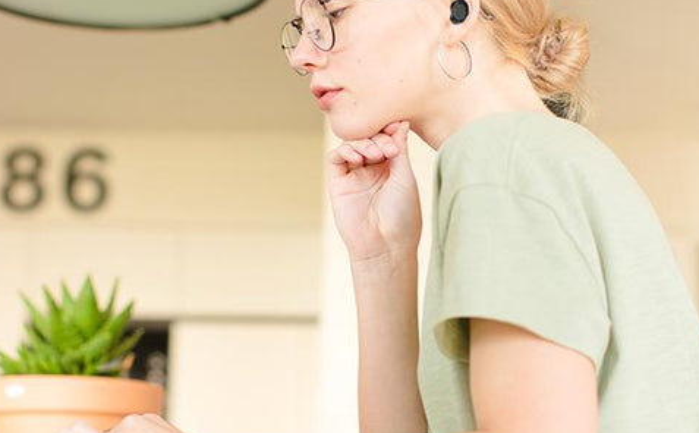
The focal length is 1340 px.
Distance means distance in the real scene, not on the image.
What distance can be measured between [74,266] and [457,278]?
227 inches

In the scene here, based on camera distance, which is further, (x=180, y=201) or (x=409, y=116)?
(x=180, y=201)

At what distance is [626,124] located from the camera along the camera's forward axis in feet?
20.5

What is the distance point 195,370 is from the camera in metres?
6.29

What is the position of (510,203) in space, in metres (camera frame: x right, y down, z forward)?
(0.10, -0.01, 0.83)

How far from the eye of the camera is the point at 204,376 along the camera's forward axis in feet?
20.6

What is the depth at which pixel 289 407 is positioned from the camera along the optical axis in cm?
626

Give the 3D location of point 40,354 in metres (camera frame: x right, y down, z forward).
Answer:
(-0.30, 0.13, 1.30)

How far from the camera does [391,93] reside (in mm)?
1102

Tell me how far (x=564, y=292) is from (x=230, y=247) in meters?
5.68

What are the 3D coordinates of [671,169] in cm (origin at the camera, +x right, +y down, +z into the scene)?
(155, -23, 637)

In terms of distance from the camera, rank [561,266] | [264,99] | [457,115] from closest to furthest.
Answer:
[561,266]
[457,115]
[264,99]

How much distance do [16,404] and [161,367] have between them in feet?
17.0

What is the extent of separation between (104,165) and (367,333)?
215 inches

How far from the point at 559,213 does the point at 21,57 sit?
4.98 meters

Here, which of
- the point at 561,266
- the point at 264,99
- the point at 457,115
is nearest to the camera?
the point at 561,266

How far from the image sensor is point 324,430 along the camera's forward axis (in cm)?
436

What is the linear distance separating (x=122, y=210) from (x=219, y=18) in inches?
159

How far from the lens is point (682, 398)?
0.90 m

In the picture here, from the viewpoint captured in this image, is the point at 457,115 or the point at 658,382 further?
the point at 457,115

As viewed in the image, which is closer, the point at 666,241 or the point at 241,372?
the point at 666,241

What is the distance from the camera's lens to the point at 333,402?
169 inches

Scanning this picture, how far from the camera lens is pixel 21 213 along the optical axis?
6.45 metres
